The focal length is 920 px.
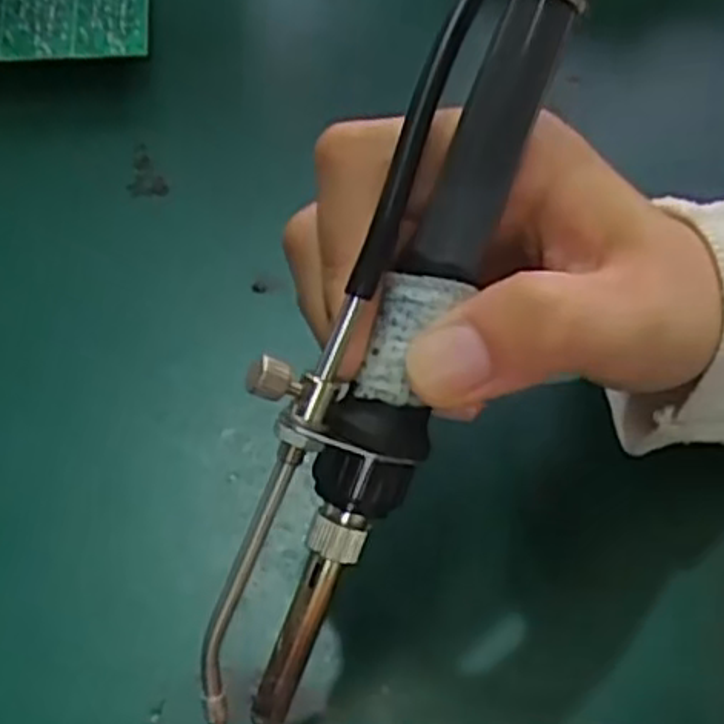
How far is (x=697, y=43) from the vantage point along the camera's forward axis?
0.382m

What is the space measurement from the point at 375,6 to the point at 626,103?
118mm

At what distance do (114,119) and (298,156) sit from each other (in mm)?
64

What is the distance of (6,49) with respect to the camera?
0.342 metres

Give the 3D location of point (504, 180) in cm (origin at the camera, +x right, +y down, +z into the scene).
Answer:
(2.9, -3.5, 19.0)

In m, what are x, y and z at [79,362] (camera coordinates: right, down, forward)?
(-0.085, 0.001, 0.283)

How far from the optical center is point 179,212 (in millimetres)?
321

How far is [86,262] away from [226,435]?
0.083 metres

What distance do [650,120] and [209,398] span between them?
265mm

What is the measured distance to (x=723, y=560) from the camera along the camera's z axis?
0.247 m

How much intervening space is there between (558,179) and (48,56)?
22.5cm

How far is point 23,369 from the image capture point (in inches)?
11.01

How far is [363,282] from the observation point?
17.3cm

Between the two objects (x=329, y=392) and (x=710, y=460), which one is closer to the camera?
(x=329, y=392)

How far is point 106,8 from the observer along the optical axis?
354 mm

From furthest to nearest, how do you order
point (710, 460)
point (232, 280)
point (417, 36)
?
point (417, 36), point (232, 280), point (710, 460)

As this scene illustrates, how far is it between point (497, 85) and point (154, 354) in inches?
5.68

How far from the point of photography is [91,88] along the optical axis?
1.107 feet

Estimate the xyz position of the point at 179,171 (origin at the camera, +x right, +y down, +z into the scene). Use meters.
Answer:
(-0.062, -0.064, 0.329)

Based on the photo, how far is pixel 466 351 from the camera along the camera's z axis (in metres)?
0.173

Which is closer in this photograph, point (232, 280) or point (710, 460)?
point (710, 460)

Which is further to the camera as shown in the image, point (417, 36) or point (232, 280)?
point (417, 36)

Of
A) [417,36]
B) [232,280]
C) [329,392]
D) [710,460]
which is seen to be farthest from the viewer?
[417,36]
